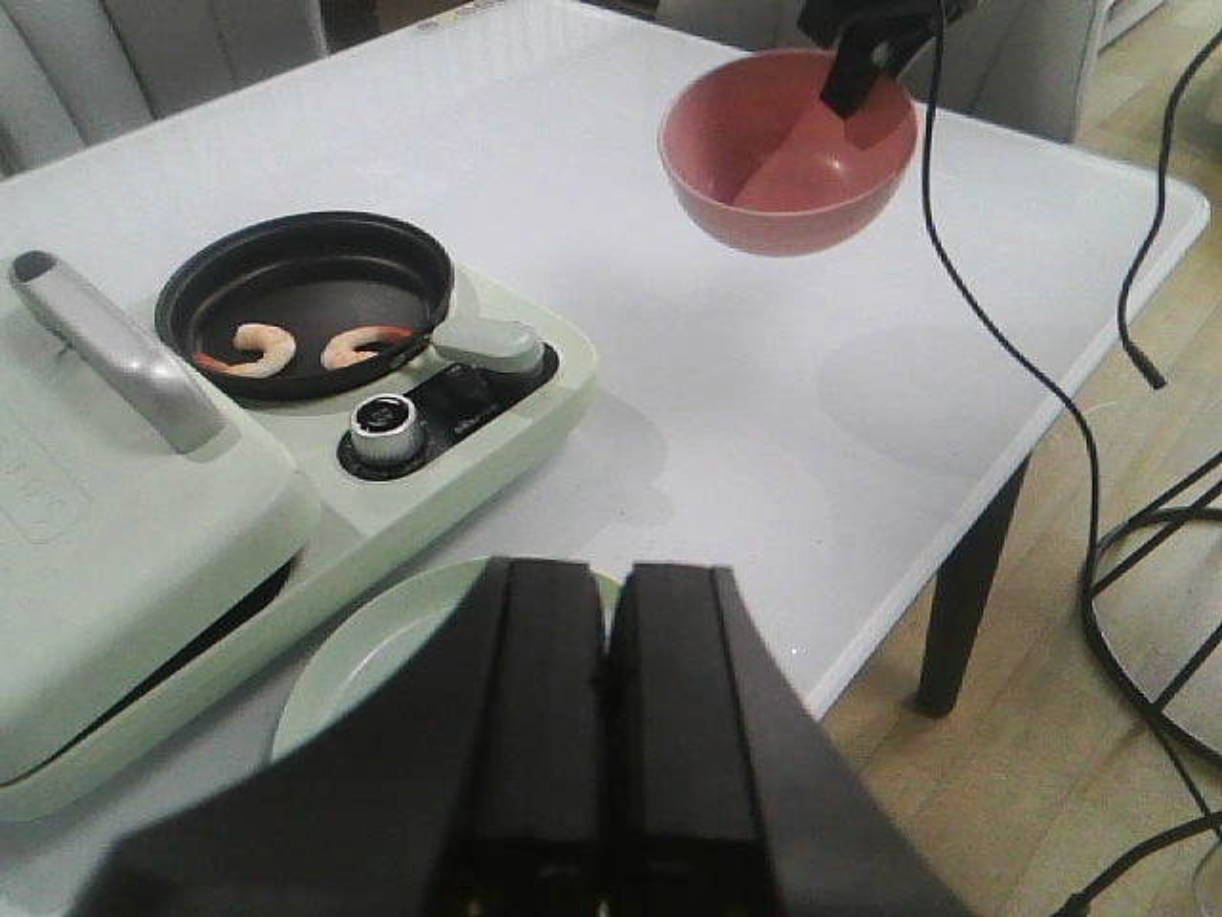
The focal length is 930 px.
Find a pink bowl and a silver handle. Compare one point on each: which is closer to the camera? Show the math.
Pink bowl: at (778, 176), depth ≈ 53.4 cm
Silver handle: at (128, 358), depth ≈ 38.1 cm
Depths: 38.1 < 53.4
Answer: silver handle
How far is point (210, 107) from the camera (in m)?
0.90
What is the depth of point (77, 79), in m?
1.21
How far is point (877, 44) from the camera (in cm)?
47.6
